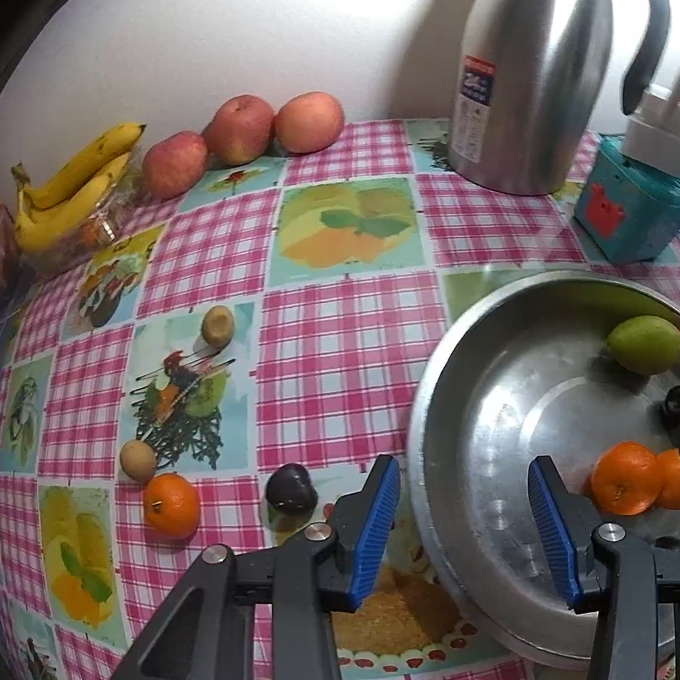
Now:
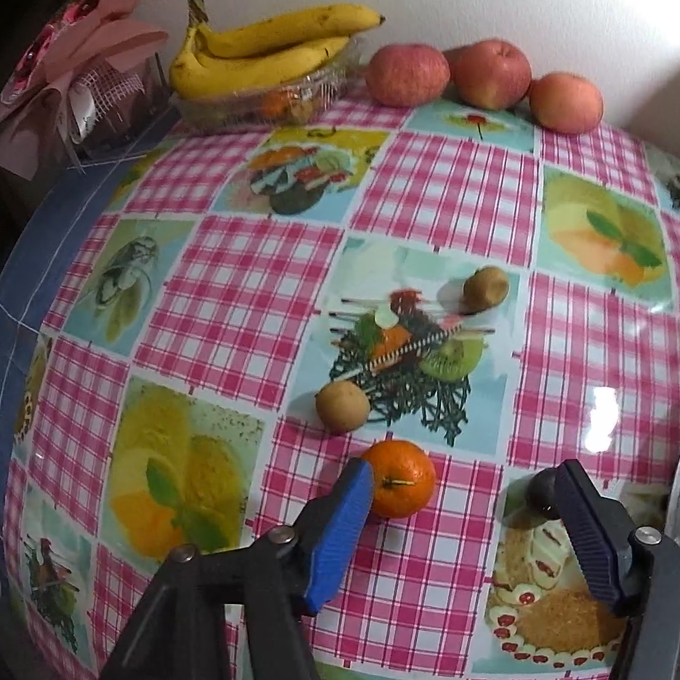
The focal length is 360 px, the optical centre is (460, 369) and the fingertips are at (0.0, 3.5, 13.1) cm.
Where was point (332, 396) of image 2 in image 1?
[122, 456]
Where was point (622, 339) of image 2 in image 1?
[359, 317]
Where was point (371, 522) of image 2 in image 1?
[177, 549]
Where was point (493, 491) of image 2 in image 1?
[254, 500]
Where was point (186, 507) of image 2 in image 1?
[85, 571]
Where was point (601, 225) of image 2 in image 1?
[336, 219]
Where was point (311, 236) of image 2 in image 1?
[115, 337]
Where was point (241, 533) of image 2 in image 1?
[115, 580]
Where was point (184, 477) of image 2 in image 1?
[79, 550]
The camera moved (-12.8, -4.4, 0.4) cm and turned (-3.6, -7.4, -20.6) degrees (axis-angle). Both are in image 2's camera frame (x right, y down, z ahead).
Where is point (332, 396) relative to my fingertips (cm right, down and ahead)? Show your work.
Same point in image 1: (122, 456)
Lens distortion: too large to triangulate
Depth ≈ 16.6 cm
Right of the camera ≈ -6.2 cm
Down from the camera ≈ 1.3 cm
From the fingertips = (right, down, depth) - fingertips = (-6.2, 1.3, 16.6) - (0.0, 3.5, 13.1) = (-6.2, -2.2, 3.5) cm
Between the fingers? no
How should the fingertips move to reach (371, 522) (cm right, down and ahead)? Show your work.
Same point in image 1: (177, 549)
Lens distortion: too large to triangulate
Depth ≈ 17.0 cm
Right of the camera ≈ -4.6 cm
Down from the camera ≈ 7.9 cm
From the fingertips = (right, down, depth) - fingertips = (-4.6, 7.9, 17.0) - (0.0, 3.5, 13.1) = (-4.6, 4.4, 3.9) cm
Between the fingers? no
